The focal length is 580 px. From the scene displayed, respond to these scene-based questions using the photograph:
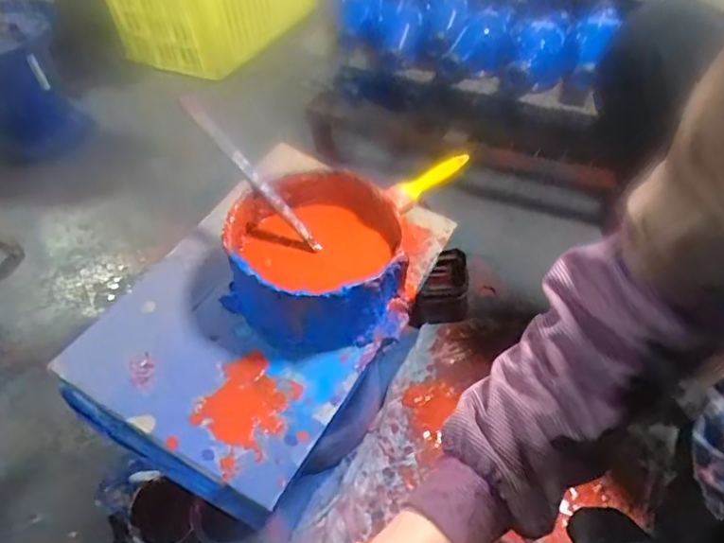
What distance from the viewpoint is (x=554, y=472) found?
1.076ft

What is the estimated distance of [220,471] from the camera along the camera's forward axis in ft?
1.610

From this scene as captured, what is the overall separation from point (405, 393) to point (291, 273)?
24.6cm

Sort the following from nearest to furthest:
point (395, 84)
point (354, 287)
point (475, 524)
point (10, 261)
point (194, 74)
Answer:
point (475, 524)
point (354, 287)
point (395, 84)
point (10, 261)
point (194, 74)

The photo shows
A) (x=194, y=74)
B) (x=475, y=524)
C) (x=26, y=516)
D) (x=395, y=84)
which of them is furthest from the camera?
(x=194, y=74)

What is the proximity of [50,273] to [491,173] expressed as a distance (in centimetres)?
77.7

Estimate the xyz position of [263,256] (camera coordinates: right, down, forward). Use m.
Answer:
(-0.106, -0.016, 0.623)

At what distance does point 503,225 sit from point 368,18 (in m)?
0.399

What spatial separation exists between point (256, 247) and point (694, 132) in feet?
1.407

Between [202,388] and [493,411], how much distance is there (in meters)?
0.293

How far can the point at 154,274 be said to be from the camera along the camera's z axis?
1.982 feet

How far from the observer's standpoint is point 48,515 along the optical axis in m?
0.730

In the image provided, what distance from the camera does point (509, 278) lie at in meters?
0.919

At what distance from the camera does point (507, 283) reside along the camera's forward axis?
3.005ft

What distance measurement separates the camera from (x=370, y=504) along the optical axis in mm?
681

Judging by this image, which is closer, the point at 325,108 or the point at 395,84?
the point at 395,84

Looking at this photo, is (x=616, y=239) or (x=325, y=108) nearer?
(x=616, y=239)

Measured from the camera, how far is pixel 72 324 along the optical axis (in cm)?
92.6

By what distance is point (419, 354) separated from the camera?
812mm

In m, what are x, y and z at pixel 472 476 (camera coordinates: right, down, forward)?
(0.064, 0.118, 0.332)

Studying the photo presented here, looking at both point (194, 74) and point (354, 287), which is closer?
point (354, 287)

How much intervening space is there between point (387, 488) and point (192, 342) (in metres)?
0.300

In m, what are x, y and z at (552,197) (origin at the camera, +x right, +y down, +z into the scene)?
(0.318, -0.124, 0.966)
